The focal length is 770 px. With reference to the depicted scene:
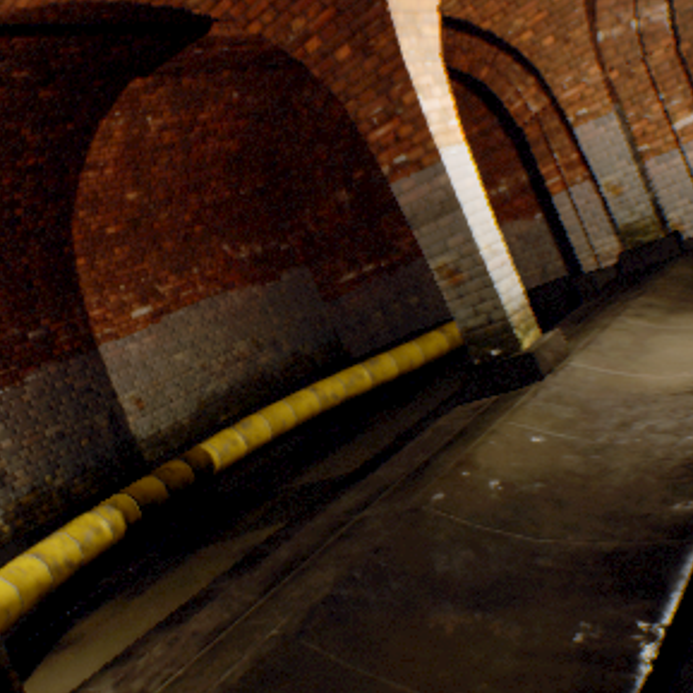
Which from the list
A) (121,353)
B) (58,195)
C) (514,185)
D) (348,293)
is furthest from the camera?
(348,293)

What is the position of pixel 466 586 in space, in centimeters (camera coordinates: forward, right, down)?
(359, 51, 110)

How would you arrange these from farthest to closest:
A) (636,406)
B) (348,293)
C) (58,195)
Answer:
1. (348,293)
2. (58,195)
3. (636,406)

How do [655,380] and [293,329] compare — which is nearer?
[655,380]

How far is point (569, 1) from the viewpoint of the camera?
9387mm

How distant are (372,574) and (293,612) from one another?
0.45 meters

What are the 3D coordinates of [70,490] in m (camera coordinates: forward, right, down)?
(8.24, -3.15, 1.64)

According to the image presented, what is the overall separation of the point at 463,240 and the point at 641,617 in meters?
3.59

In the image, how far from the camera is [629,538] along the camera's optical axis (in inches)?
148

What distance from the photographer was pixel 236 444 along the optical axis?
29.3ft

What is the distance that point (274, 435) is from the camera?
9.53 metres

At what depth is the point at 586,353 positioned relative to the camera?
6.48m

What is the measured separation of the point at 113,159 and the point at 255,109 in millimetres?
2704

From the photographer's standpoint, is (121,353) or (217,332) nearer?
(121,353)

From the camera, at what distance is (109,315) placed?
933cm

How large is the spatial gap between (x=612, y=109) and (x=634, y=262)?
1794mm

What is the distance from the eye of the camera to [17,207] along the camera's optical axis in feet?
26.8

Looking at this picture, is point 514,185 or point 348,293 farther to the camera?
point 348,293

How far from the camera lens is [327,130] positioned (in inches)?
475

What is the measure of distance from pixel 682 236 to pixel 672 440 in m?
5.84

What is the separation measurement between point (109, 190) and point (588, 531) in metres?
7.36

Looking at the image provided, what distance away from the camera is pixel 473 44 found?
1050 centimetres

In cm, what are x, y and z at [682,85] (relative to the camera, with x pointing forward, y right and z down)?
(969, 364, -291)
